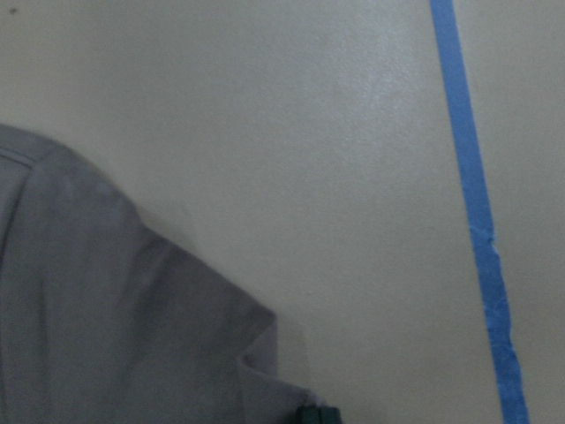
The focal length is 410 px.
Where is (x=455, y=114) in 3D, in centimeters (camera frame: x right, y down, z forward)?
(7.8, -4.4, 18.5)

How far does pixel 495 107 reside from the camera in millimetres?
183

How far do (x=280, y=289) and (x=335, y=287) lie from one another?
0.03 metres

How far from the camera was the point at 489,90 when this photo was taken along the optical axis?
18.5 cm

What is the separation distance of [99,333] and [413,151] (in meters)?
0.16

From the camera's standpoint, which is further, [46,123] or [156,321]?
[46,123]

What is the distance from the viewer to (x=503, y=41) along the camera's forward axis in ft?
0.61

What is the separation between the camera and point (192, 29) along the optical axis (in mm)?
207

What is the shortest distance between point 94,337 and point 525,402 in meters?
0.18

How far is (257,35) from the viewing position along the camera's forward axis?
0.20m

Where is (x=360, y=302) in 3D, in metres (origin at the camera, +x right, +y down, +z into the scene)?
(0.033, 0.040, 0.177)

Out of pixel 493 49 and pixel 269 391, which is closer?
pixel 269 391

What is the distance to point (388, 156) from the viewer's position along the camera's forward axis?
0.609 feet

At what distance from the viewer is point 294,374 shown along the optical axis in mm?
175

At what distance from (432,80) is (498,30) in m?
0.04

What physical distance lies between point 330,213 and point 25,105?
0.546 feet

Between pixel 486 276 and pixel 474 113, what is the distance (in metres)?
0.07

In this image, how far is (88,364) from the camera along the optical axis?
18.3 cm

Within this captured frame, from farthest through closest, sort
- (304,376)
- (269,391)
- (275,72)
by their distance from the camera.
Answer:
1. (275,72)
2. (304,376)
3. (269,391)

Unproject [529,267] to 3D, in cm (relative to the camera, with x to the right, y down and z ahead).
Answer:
(10.3, 2.4, 17.1)

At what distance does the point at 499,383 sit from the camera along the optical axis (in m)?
0.17

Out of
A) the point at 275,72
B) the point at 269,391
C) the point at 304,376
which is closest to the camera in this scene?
the point at 269,391
